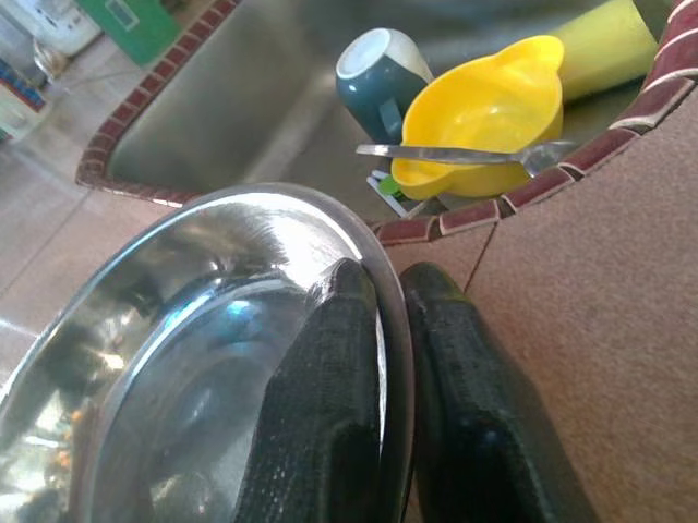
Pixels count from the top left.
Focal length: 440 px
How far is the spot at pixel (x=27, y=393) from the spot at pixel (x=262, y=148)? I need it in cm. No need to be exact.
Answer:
37cm
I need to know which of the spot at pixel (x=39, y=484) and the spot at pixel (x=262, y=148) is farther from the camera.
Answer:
The spot at pixel (x=262, y=148)
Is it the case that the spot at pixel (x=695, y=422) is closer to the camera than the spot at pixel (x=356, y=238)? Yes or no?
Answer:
Yes
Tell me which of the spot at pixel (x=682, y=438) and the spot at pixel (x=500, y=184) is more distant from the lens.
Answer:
The spot at pixel (x=500, y=184)
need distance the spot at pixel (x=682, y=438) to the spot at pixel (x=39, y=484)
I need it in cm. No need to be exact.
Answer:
19cm
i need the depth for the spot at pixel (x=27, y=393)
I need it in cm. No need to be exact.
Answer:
15cm
